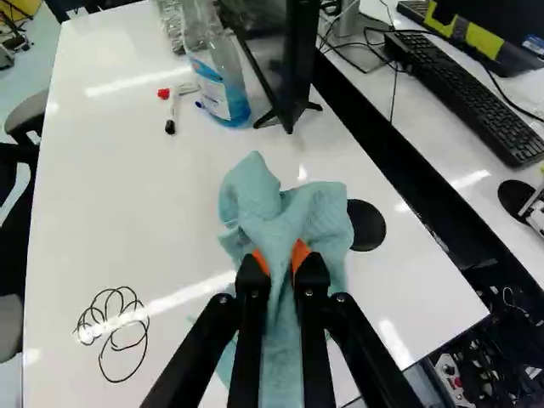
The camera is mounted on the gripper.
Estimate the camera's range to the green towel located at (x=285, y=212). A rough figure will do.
17 cm.

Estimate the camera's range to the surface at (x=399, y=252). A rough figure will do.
31 cm.

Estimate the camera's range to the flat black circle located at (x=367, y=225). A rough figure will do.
32 cm.

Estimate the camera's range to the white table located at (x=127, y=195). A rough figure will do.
35 cm.

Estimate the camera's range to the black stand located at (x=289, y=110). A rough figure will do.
32 cm.

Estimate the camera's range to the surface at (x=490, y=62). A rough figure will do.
49 cm.

